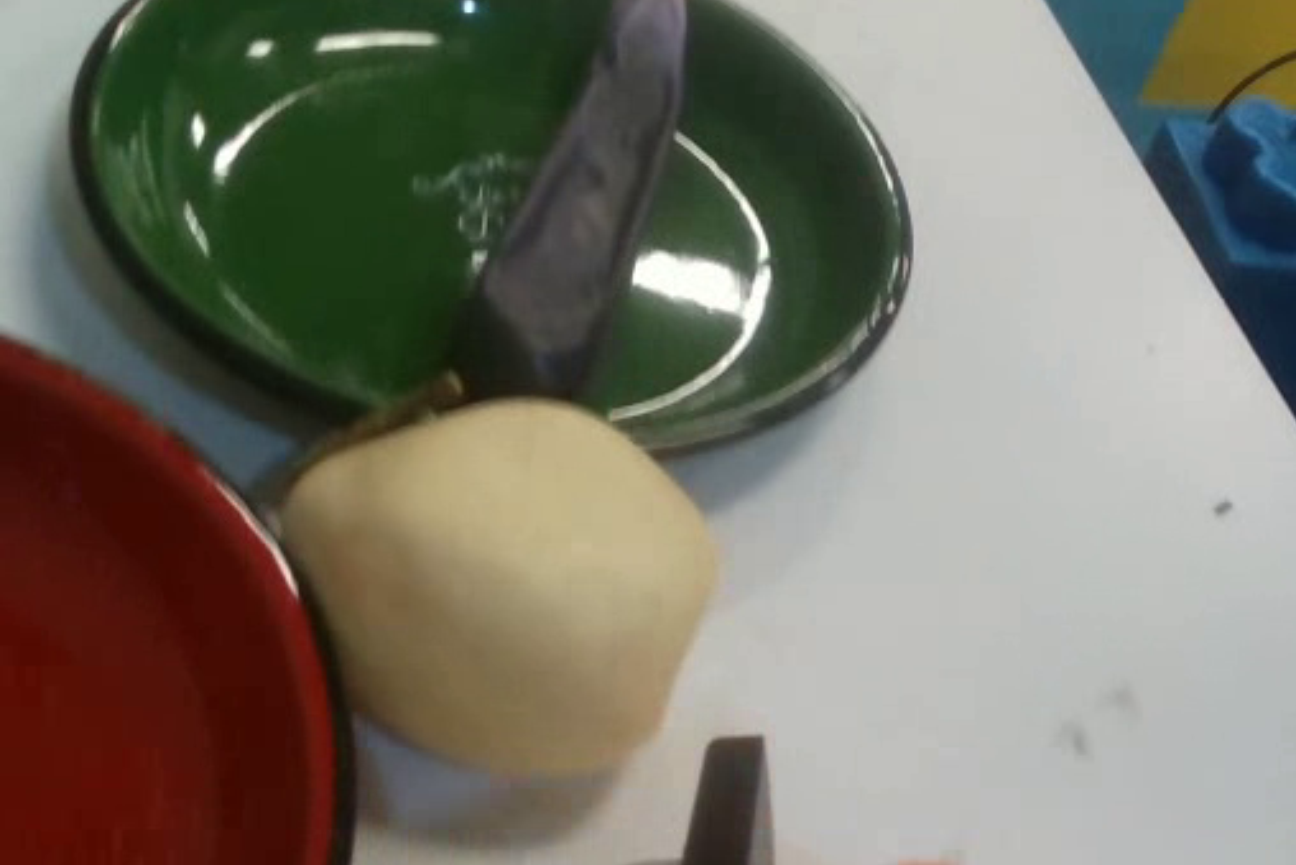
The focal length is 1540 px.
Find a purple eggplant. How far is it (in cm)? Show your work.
Position in the image: (582, 184)
Edge pixels: (541, 162), (649, 206)
Apparent size = √((649 - 541)² + (206 - 162)²) = 117 px
Physical size ≈ 3.1 cm
Distance from the camera = focal length · physical size / apparent size = 1540 · 3.1 / 117 = 40.8 cm
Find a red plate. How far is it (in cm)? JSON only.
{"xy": [131, 782], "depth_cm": 30.5}
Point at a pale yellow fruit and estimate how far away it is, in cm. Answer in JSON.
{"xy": [496, 580], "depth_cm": 29.3}
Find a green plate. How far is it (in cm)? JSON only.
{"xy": [258, 149], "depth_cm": 43.5}
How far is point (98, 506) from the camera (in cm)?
32.6
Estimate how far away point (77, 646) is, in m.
0.318
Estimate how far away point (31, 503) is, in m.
0.328
